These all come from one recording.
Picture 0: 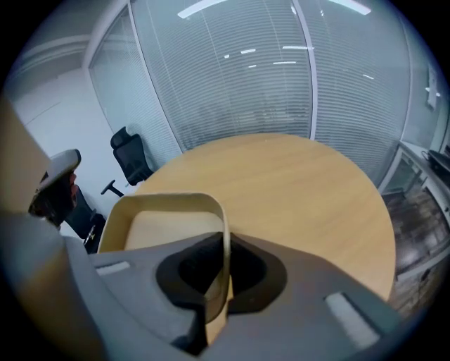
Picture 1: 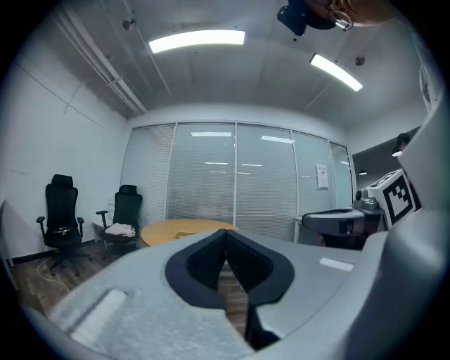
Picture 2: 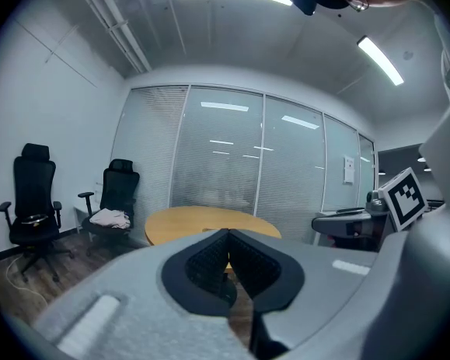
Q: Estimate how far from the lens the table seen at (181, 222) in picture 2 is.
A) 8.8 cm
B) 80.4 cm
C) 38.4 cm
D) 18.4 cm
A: B) 80.4 cm
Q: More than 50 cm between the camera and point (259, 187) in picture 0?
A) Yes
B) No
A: B) No
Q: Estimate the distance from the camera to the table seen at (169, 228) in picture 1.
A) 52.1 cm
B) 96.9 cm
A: B) 96.9 cm
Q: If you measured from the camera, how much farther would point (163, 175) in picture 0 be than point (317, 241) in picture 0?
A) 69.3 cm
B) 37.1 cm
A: B) 37.1 cm
